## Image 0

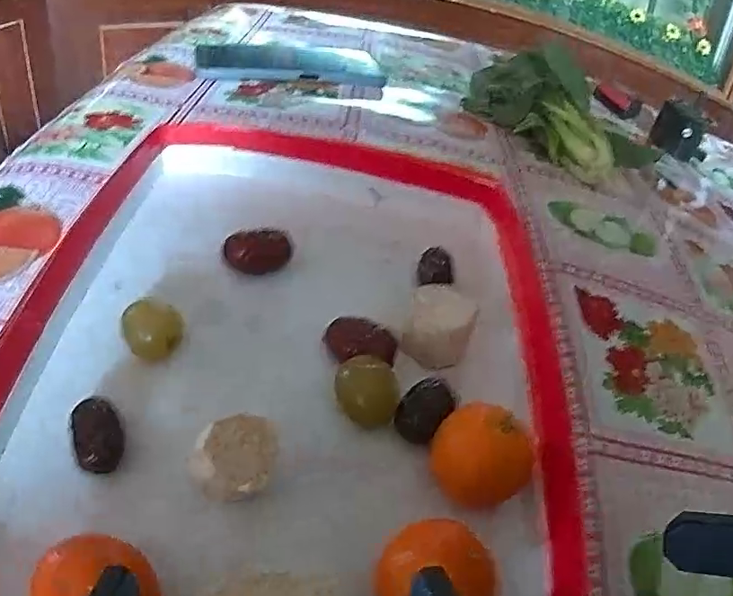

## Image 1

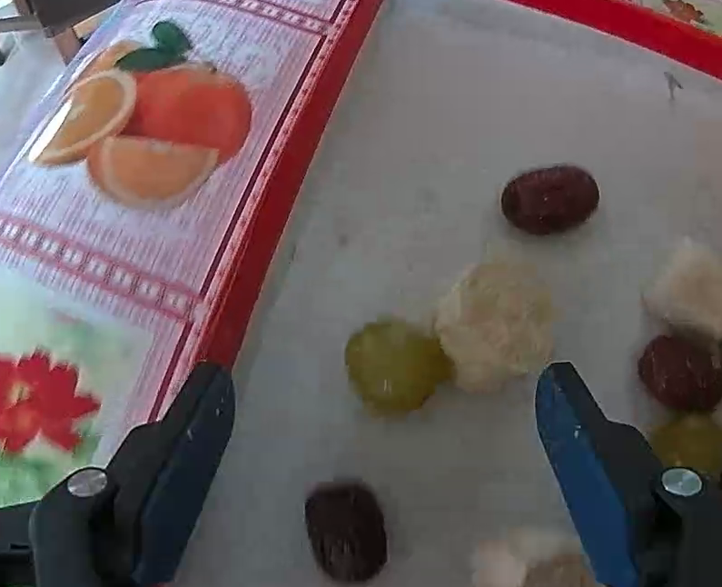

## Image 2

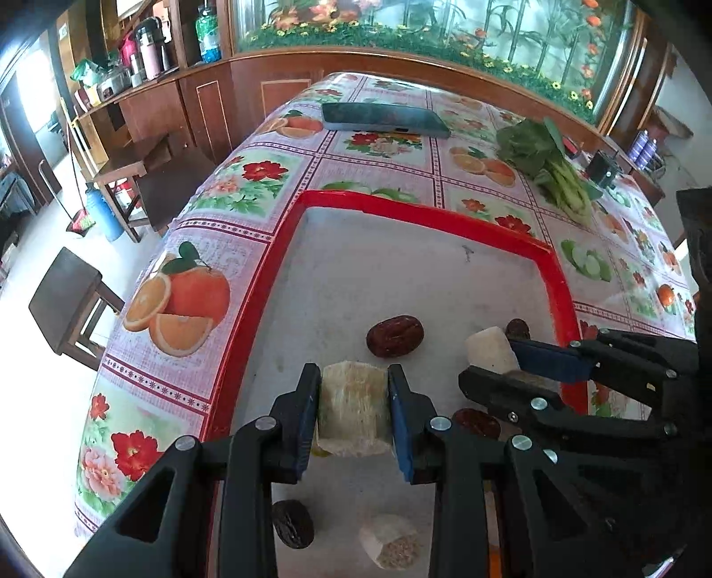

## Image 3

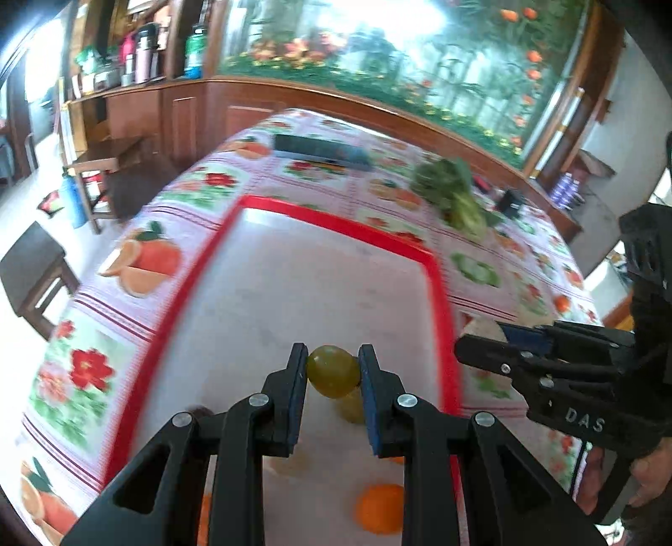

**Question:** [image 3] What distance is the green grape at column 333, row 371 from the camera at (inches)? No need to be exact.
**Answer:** 4 inches

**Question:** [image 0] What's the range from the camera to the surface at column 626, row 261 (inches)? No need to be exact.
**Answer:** 13 inches

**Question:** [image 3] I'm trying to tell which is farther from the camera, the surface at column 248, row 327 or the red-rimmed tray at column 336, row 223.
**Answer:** the red-rimmed tray at column 336, row 223

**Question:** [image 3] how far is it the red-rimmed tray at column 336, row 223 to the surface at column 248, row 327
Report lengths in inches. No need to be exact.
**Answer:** 5 inches

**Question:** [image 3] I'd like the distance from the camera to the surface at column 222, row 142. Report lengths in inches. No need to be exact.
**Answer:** 43 inches

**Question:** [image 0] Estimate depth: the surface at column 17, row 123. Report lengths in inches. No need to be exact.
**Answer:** 48 inches

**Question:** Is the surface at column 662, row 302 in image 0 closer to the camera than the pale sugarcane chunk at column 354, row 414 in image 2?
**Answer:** no

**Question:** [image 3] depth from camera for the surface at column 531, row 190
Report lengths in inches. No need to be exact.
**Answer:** 43 inches

